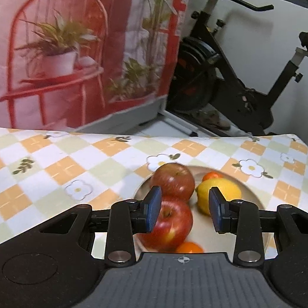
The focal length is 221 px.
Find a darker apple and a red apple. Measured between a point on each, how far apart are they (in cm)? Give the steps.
Darker apple: pixel (174, 180), depth ≈ 28.2 cm
Red apple: pixel (173, 225), depth ≈ 22.2 cm
Offset across the image ≈ 3.7 cm
Depth offset = 28.2 - 22.2 = 6.0 cm
Total distance = √(offset across the image² + depth offset²) = √(3.7² + 6.0²) = 7.0 cm
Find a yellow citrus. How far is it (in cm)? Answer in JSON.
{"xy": [230, 189], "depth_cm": 28.7}
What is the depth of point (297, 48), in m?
0.913
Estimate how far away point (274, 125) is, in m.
1.421
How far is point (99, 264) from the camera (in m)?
0.055
